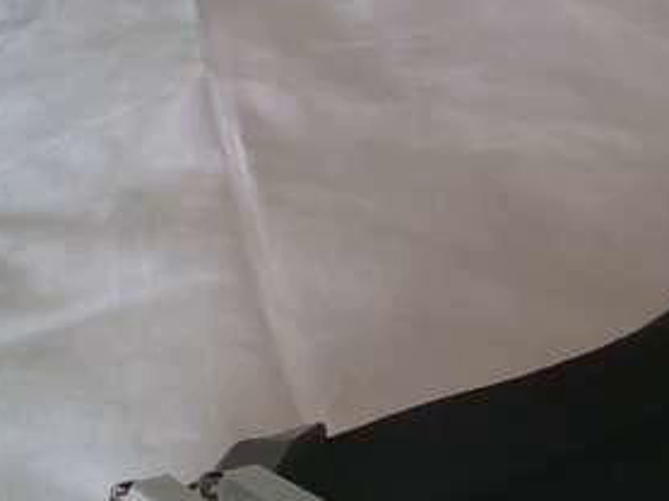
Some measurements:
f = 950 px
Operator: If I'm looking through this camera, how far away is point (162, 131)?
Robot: 52.0 centimeters
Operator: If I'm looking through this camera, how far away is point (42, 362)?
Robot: 34.3 centimeters
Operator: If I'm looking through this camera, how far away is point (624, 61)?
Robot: 44.6 centimeters
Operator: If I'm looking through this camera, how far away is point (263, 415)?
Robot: 27.6 centimeters
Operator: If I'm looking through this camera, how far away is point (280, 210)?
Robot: 38.1 centimeters
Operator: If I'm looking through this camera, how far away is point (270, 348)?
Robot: 30.1 centimeters
